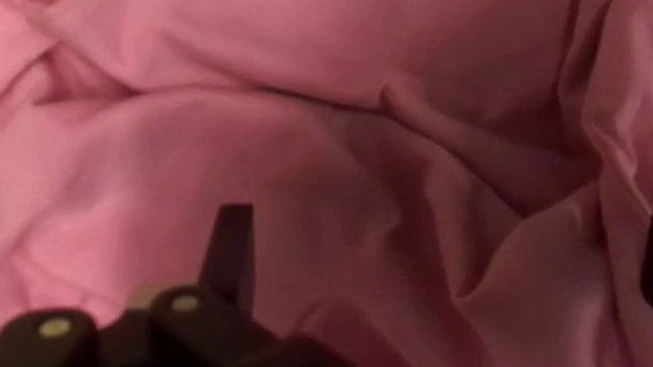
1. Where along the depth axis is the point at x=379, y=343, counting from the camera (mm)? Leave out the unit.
203
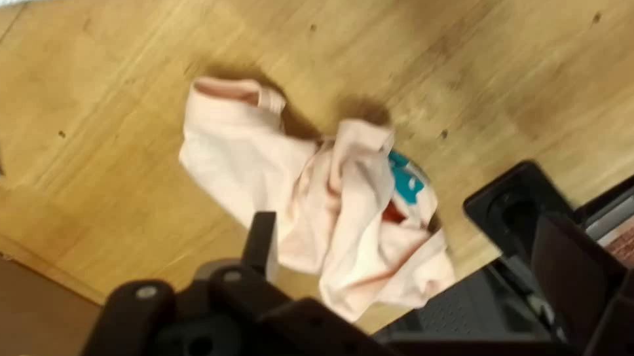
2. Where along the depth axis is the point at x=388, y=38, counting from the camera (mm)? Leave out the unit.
371
